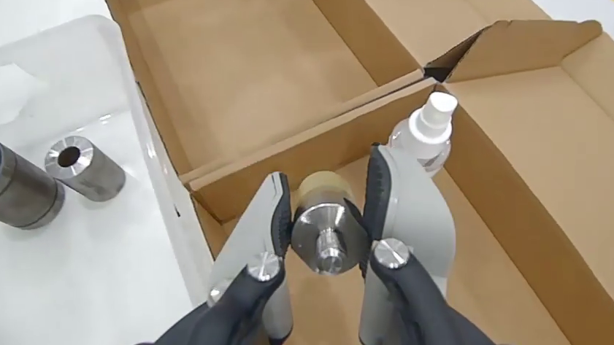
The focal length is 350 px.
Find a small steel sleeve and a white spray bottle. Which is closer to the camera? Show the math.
Small steel sleeve: pixel (86, 165), depth ≈ 26.6 cm
White spray bottle: pixel (427, 135), depth ≈ 20.1 cm
Depths: 20.1 < 26.6
Closer to the camera: white spray bottle
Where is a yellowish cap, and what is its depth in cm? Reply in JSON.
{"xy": [323, 222], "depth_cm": 10.6}
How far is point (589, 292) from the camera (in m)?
0.23
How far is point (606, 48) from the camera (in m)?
0.37
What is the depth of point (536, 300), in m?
0.28
